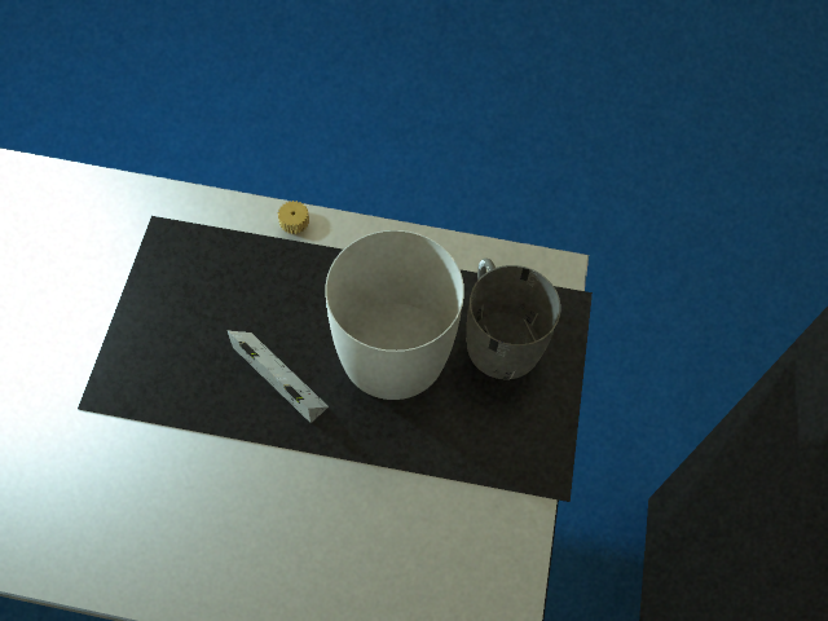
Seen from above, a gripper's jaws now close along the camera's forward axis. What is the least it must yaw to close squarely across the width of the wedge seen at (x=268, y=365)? 44 deg
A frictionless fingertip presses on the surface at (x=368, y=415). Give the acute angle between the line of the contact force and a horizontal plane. 90 deg
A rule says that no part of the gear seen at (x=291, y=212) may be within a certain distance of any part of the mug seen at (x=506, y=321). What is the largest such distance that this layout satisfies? 222 millimeters
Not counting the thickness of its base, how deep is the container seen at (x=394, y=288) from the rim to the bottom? 141 millimeters
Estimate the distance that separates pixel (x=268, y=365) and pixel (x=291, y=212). 213 millimeters
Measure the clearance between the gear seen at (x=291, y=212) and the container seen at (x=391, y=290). 133 millimeters
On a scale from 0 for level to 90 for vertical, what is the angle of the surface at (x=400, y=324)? 0 deg
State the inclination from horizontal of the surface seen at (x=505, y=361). 88 deg
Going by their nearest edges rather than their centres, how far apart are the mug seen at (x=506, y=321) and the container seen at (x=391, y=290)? 11 millimeters
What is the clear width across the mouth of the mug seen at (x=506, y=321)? 93 millimeters
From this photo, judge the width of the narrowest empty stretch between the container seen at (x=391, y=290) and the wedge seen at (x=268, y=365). 38 millimeters
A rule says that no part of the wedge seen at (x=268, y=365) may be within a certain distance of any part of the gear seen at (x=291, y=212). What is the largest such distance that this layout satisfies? 140 millimeters
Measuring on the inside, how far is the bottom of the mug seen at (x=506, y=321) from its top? 98 millimeters
